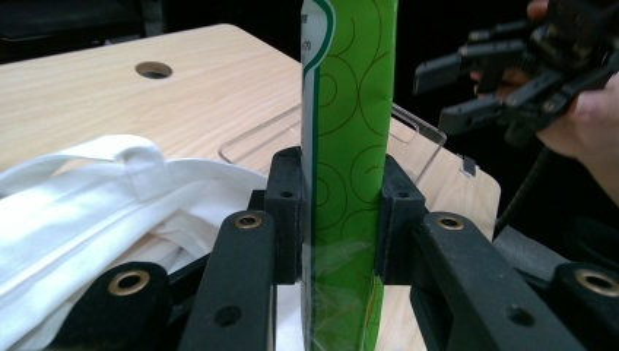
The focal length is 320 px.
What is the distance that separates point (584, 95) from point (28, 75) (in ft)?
1.81

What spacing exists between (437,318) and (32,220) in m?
0.21

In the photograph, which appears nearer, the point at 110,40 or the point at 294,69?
the point at 294,69

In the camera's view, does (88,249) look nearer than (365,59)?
No

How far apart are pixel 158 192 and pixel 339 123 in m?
0.18

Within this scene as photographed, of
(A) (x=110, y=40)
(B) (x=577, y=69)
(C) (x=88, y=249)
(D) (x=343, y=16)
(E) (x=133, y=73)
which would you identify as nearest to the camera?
(D) (x=343, y=16)

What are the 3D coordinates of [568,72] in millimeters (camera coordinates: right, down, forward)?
(188, -74, 226)

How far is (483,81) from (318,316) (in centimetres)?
26.1

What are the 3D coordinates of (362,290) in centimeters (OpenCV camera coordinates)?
(1.6, 3.4, 9.2)

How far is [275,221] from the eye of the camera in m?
0.08

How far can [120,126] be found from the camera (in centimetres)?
36.0

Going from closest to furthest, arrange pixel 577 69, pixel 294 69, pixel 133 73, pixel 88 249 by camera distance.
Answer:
1. pixel 88 249
2. pixel 577 69
3. pixel 133 73
4. pixel 294 69

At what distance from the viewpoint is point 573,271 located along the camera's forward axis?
64mm

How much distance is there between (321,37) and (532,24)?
10.63 inches

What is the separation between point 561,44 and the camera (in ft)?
0.77

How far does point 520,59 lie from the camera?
0.25 meters

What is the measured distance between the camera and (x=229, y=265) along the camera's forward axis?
6.2 cm

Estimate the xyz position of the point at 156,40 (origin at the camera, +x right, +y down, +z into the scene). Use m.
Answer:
(-0.249, -0.221, 0.518)

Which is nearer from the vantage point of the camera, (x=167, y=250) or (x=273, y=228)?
(x=273, y=228)

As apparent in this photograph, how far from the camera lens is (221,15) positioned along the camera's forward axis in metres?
1.26

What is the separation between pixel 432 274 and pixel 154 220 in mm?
208

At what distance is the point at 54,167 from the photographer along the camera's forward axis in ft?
0.64

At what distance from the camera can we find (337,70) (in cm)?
7.6
